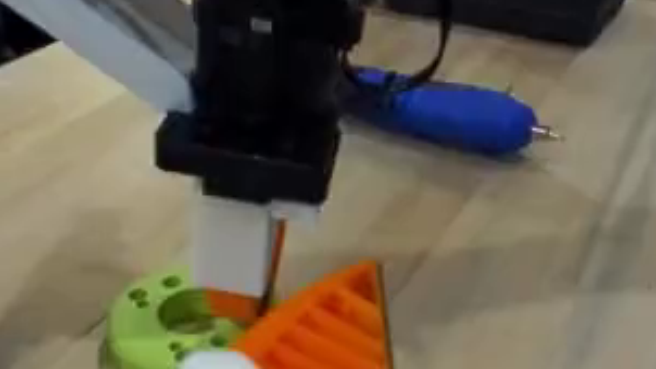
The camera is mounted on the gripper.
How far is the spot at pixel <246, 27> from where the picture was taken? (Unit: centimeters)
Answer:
I'd say 29.5 cm.
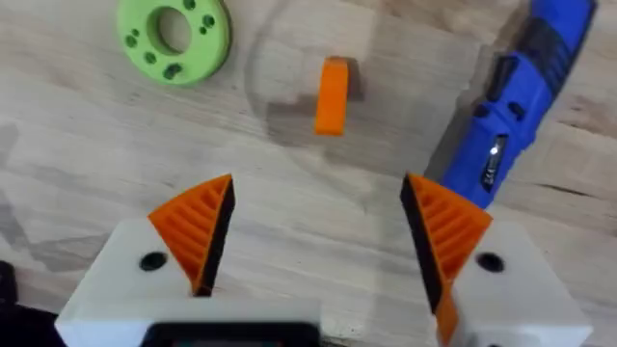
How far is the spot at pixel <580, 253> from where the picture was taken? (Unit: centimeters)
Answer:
I'd say 36.8 cm.
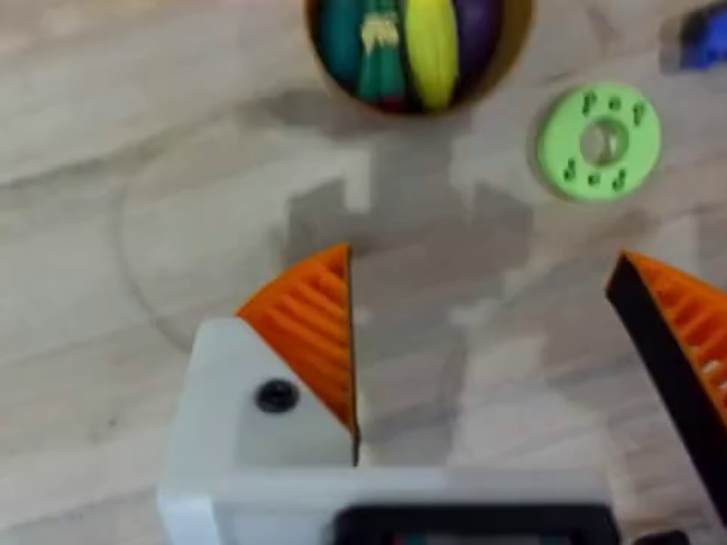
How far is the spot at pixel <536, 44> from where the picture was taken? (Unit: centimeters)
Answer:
I'd say 44.9 cm.
